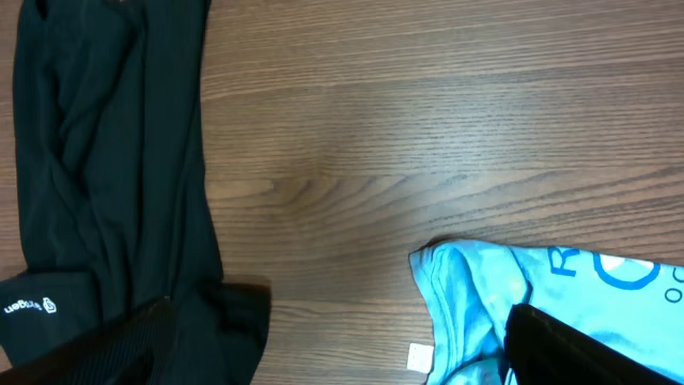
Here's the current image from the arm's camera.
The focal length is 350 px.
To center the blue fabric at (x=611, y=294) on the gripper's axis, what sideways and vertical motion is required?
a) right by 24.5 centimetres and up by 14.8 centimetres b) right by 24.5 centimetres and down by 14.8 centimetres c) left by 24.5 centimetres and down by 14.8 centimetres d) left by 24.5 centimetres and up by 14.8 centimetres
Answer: b
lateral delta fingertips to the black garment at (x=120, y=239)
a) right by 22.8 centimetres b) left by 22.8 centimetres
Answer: b
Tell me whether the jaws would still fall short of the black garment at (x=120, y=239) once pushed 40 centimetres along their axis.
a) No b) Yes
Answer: a
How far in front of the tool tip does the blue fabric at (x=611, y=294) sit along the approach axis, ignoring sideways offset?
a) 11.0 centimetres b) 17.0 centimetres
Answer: b
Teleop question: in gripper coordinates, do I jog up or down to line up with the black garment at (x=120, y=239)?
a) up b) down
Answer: b
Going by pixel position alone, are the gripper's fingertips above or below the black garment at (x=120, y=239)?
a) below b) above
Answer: a
